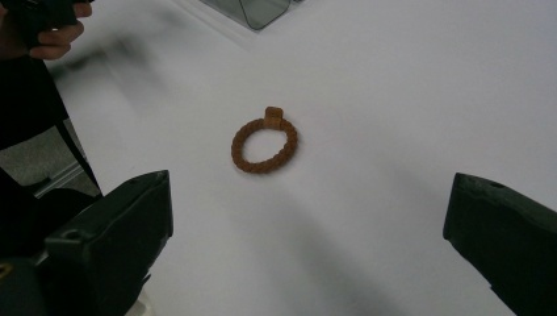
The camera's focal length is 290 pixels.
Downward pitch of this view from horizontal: 55 degrees
